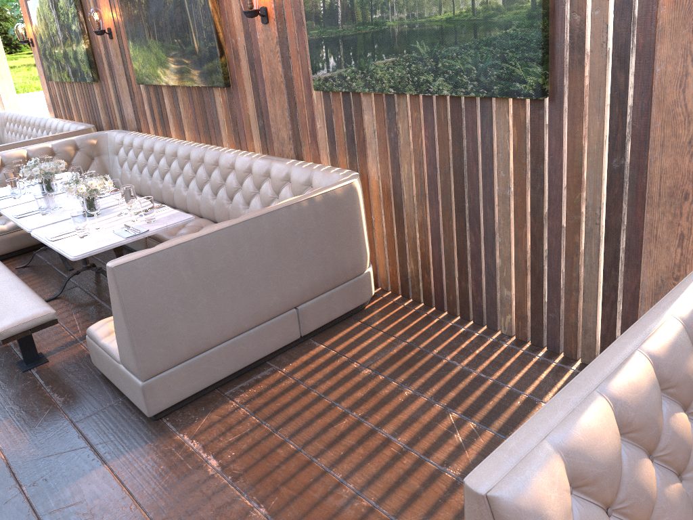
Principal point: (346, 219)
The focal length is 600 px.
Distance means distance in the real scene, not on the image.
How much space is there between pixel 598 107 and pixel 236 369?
2.22 m

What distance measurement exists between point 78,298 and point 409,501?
124 inches

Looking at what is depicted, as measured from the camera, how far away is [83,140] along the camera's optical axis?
20.8 ft

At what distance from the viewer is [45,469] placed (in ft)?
8.95

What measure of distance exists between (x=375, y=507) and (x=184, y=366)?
121cm

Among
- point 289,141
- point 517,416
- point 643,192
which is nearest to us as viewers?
point 643,192

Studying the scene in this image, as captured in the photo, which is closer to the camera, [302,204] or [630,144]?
[630,144]

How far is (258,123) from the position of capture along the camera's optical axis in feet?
15.2

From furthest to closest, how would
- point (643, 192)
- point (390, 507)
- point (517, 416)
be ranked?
point (517, 416) → point (643, 192) → point (390, 507)

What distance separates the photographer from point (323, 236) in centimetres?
348

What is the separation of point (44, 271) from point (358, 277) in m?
2.98

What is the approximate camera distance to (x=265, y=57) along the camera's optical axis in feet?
14.1

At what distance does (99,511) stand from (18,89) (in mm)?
39980

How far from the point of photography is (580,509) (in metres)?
1.36

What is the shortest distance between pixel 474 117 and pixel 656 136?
91 cm

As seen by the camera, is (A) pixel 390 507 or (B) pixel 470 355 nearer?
(A) pixel 390 507

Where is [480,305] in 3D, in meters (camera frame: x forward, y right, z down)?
(3.47, 0.77, 0.49)

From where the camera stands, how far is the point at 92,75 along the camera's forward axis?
21.9ft

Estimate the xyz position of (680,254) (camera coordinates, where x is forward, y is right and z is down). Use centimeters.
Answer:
(253, 141, 15)

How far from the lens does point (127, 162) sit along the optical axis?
6.11m

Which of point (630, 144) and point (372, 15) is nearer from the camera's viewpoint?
point (630, 144)

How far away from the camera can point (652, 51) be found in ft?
7.80

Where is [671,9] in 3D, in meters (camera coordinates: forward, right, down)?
(2.28, 1.24, -0.80)
